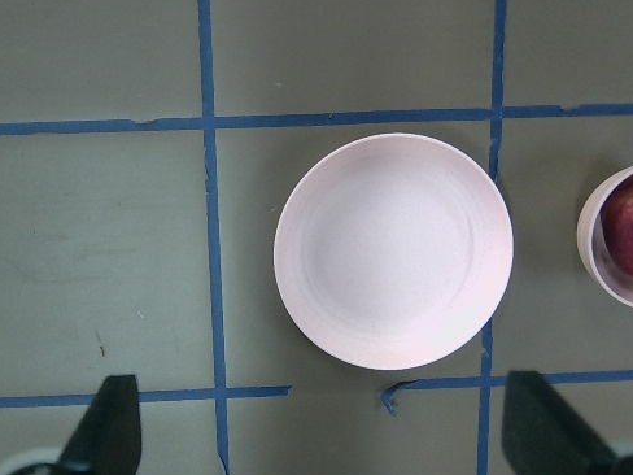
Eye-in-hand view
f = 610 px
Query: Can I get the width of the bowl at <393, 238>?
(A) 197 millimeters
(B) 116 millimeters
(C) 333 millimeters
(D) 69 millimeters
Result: A
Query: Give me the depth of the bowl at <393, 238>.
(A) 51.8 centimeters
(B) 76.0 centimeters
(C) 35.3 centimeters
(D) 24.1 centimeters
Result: A
